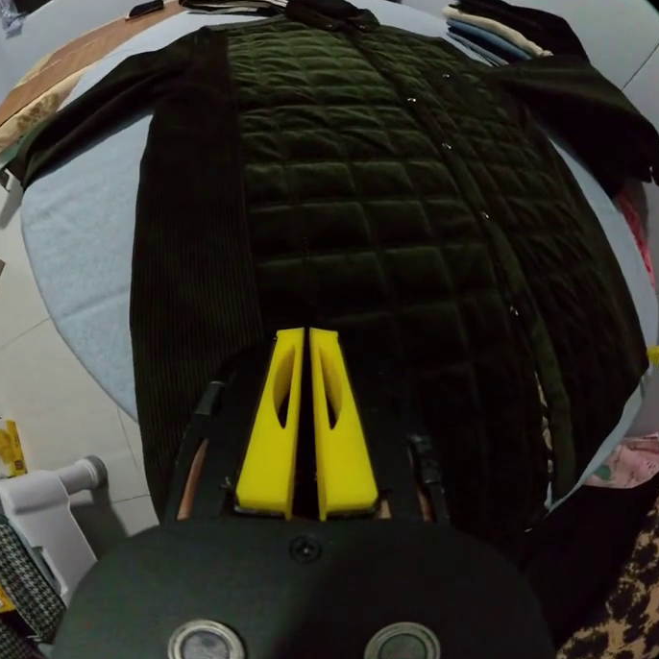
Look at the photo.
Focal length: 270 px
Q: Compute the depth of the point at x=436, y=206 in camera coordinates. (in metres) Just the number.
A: 0.207
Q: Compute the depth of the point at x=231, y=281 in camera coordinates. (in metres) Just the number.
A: 0.164
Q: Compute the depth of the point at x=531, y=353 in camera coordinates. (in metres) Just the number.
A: 0.189
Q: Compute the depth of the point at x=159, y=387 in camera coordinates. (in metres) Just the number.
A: 0.138
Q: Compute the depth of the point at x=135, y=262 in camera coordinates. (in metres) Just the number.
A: 0.151
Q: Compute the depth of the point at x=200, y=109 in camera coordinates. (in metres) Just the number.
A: 0.191
